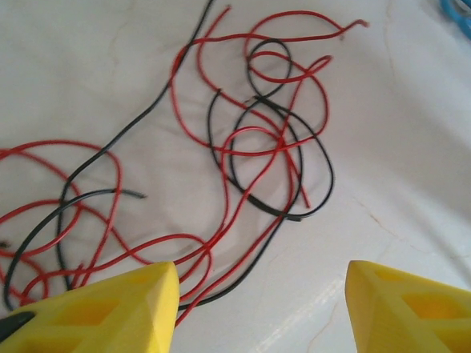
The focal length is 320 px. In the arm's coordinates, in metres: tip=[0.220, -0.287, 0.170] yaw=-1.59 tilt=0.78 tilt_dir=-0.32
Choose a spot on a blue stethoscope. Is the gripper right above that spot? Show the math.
Blue stethoscope: at (467, 20)
Going straight down, the gripper lands at: (206, 263)
Gap right in the picture: about 0.285 m
Gap up in the picture: about 0.260 m
Picture right, in the arm's axes = (cos(yaw), sin(yaw)) = (cos(-1.59), sin(-1.59)) = (-0.019, -1.000)
Picture up, in the arm's axes = (-sin(yaw), cos(yaw)) = (1.000, -0.019)
Move = gap right * picture right + gap up * picture up = 0.285 * (-0.019, -1.000) + 0.260 * (1.000, -0.019) = (0.255, -0.290) m
New position = tip + move = (0.220, -0.287) + (0.255, -0.290) = (0.475, -0.577) m
Length of the move = sqrt(0.255^2 + (-0.290)^2) = 0.386 m
Lined up (within 0.02 m)? 0.386 >= 0.02, so no
